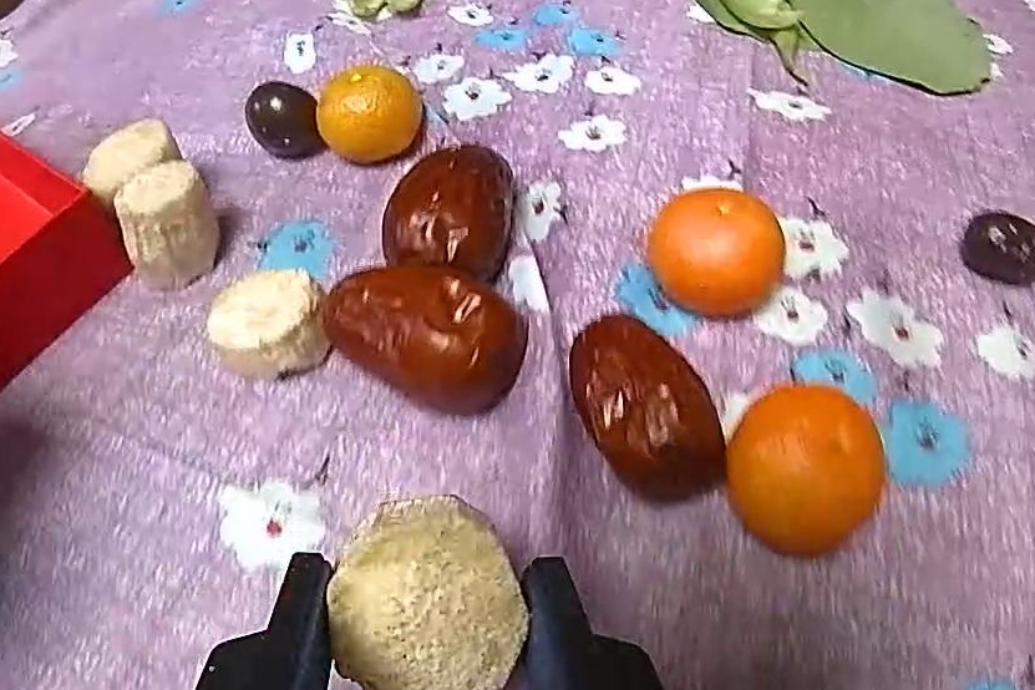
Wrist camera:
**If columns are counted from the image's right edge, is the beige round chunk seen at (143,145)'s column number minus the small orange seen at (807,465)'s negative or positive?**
Positive.

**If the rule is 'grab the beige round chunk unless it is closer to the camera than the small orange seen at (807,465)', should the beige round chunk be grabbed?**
Yes.

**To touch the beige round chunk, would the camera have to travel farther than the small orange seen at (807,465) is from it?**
Yes.

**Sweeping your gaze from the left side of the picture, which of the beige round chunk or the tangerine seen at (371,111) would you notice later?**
The tangerine.

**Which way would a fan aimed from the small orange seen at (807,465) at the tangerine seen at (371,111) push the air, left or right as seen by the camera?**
Left.

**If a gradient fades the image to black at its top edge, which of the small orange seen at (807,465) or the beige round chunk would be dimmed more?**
The beige round chunk.

